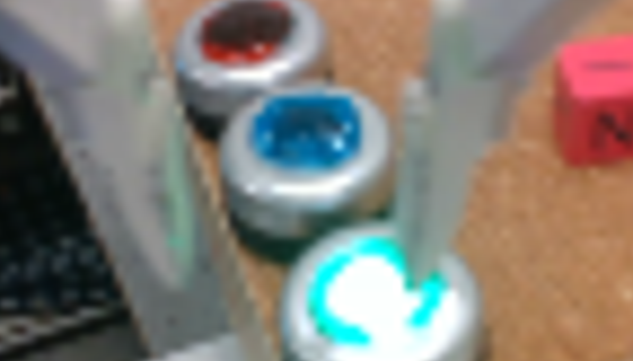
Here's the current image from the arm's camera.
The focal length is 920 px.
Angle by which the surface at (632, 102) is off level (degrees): 88
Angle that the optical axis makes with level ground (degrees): 45
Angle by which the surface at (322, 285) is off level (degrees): 7
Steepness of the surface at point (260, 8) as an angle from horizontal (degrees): 1
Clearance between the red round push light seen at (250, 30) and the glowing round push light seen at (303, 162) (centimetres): 2.6
